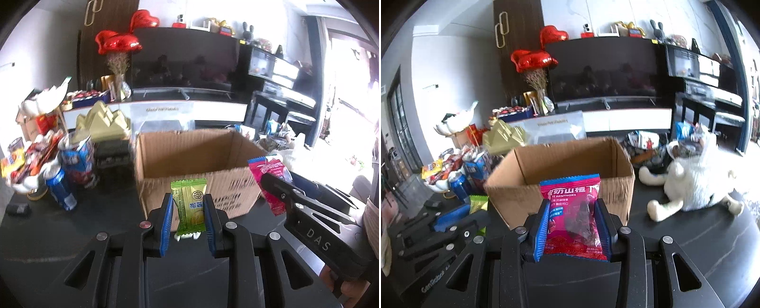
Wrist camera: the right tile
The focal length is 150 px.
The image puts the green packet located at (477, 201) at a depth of five inches.
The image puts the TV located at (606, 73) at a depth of fifty-one inches.
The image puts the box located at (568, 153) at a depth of thirteen inches.
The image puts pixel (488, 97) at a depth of one hundred two inches.
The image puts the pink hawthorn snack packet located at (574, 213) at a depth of four inches.
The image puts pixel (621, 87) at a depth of fifty-four inches.
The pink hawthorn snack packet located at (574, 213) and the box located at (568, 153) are nine inches apart.
